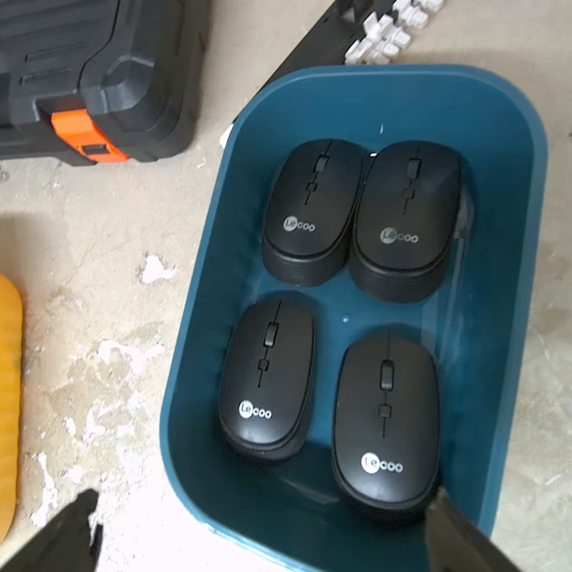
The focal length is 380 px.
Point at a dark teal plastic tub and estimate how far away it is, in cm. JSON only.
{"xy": [276, 510], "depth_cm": 22.1}
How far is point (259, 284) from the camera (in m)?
0.275
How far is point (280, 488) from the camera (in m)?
0.240
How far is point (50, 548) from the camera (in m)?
0.076
